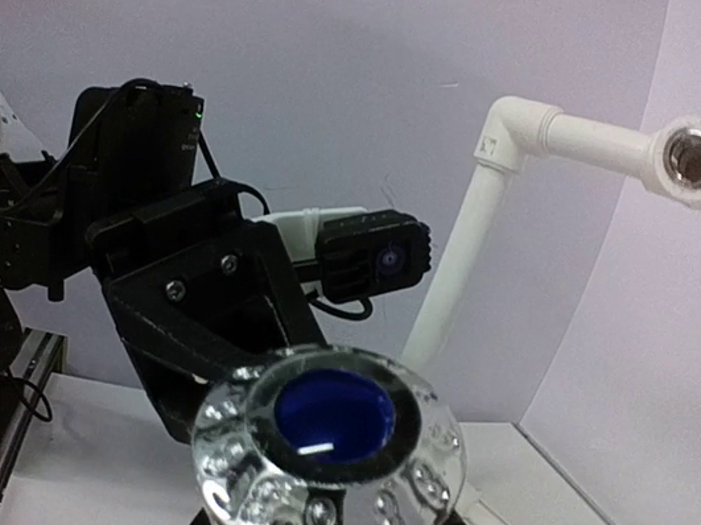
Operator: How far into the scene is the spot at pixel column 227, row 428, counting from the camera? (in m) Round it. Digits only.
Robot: 0.06
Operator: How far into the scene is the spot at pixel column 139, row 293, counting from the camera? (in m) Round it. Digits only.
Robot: 0.14
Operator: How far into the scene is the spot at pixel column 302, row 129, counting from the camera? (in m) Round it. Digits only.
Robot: 0.49
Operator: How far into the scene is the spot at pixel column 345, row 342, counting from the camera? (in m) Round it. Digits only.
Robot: 0.58
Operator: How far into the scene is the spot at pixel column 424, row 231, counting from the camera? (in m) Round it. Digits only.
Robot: 0.22
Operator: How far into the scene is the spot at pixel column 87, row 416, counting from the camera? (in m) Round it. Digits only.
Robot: 0.41
